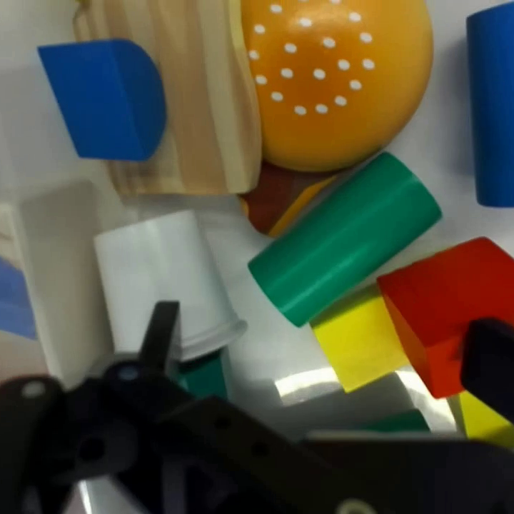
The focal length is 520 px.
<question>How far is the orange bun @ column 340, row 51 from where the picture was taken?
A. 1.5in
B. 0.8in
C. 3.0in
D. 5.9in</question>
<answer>D</answer>
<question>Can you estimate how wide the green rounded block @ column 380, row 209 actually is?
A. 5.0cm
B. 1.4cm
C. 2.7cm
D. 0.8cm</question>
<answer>C</answer>
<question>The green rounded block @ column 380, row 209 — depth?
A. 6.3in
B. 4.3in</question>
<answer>A</answer>
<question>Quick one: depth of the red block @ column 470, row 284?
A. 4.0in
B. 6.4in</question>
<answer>B</answer>
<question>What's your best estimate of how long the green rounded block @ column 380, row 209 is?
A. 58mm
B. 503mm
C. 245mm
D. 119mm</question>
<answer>A</answer>
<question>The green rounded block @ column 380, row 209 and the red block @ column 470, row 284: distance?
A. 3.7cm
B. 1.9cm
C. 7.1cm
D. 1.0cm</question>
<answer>A</answer>
